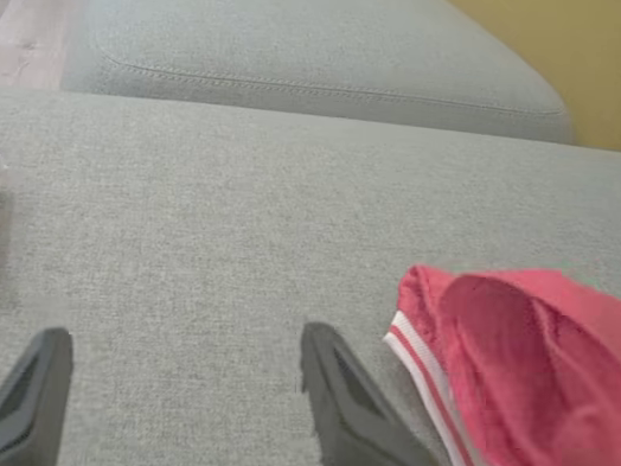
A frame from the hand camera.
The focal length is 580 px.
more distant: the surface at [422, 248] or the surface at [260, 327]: the surface at [422, 248]
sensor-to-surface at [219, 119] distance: 387 millimetres
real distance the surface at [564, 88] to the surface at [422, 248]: 599 millimetres
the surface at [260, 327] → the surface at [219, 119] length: 199 millimetres
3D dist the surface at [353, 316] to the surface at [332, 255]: 39 millimetres
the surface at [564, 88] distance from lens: 810 millimetres
